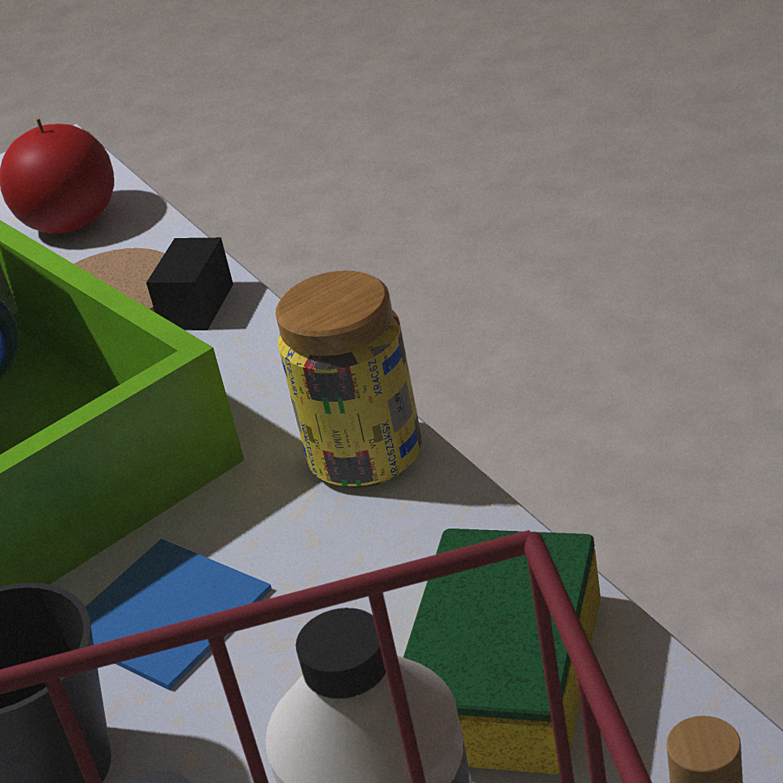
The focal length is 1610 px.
What's the spatial distance between the block at pixel [191, 282] and the jar at pixel [348, 378]?
[A] 392 mm [B] 209 mm
[B] 209 mm
If you stretched a string from the spot at pixel [477, 622] straight to the spot at pixel [697, 589], how long would it be?
[A] 2144 mm [B] 1129 mm
[B] 1129 mm
So how far away from us is the spot at pixel [467, 378] in this picture?
[A] 2158 mm [B] 1307 mm [C] 792 mm
[A] 2158 mm
Find the distance between the tile at pixel [166, 600] and the camera.
[A] 785 mm [B] 1714 mm
[A] 785 mm
depth from camera for the sponge at pixel [503, 649]
[A] 454 mm [B] 306 mm [C] 673 mm
[C] 673 mm
Does the block at pixel [191, 282] lie beyond 1400 mm of the camera?
[A] Yes [B] No
[B] No
